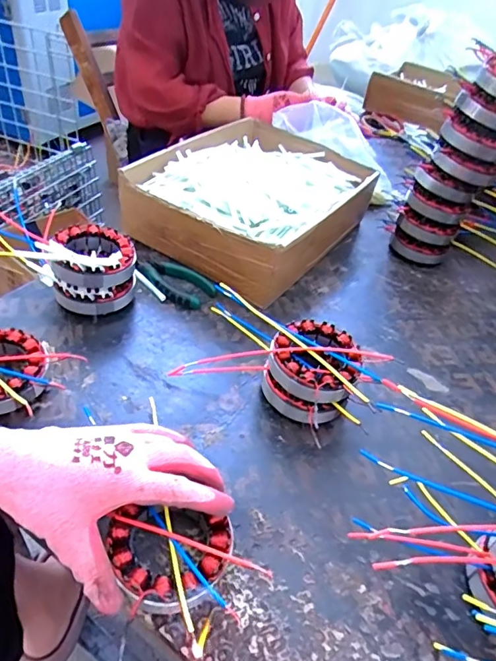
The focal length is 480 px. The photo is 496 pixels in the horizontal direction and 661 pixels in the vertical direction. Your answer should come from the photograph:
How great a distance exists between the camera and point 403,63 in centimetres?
126.5

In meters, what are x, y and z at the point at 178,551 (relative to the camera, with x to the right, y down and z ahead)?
(-0.047, 0.151, 0.325)

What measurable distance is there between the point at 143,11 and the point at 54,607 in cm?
94.2

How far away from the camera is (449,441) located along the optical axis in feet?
1.548

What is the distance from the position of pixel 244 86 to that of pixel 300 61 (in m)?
0.157

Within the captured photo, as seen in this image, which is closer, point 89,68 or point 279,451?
point 279,451

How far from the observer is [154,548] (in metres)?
0.353

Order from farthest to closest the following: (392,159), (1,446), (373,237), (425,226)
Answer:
1. (392,159)
2. (373,237)
3. (425,226)
4. (1,446)

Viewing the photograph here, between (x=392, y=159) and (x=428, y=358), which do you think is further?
(x=392, y=159)

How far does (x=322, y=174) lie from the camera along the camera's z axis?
0.728m

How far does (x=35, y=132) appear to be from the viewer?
4.393ft

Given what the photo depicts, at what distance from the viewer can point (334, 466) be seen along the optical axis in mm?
430

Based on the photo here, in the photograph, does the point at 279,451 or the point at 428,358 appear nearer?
the point at 279,451

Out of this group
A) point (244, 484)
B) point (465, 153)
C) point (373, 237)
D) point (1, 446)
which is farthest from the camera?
point (373, 237)

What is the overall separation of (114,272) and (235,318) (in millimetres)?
138

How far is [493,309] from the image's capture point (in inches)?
25.59

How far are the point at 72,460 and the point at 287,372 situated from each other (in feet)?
0.637

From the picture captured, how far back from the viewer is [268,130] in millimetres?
774

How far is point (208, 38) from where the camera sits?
3.001 ft

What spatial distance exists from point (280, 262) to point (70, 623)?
53.5 centimetres

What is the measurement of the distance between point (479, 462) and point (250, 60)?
0.907 m

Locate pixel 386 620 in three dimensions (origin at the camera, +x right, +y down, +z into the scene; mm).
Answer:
(99, 208, 341)

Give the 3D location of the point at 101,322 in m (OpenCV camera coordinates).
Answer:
(-0.159, -0.009, 0.517)
